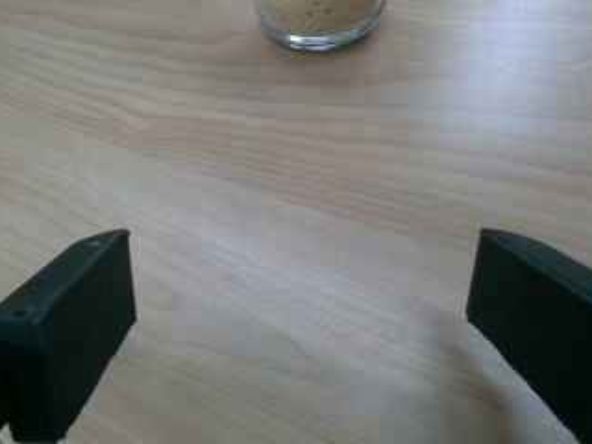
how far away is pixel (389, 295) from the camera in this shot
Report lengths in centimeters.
12.0 cm
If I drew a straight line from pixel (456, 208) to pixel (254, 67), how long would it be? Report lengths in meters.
0.107 m
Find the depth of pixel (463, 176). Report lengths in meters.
0.141 m
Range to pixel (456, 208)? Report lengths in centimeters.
13.5 cm
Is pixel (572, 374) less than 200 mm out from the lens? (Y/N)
Y
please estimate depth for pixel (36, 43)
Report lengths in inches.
8.1 in
